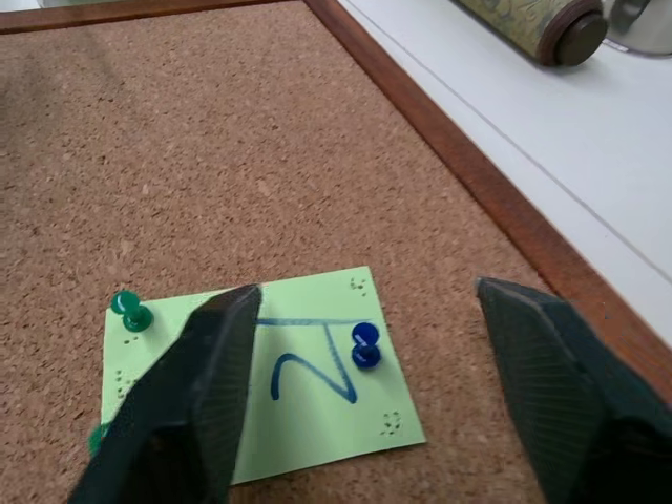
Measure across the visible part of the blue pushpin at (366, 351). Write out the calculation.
True size ≈ 1.2 cm
Endpoints: (366, 322), (366, 369)
Apparent size = 369 − 322 = 47 px
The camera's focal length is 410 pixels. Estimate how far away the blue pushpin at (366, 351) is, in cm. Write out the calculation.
Distance from the camera = focal length × true size ÷ apparent size = 410 × 1.2 ÷ 47 = 10.5 cm
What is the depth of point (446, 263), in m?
0.13
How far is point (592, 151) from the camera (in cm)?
18.6
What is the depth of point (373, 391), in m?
0.10
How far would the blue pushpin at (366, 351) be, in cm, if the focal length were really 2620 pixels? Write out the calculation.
Distance from the camera = focal length × true size ÷ apparent size = 2620 × 1.2 ÷ 47 = 66.9 cm
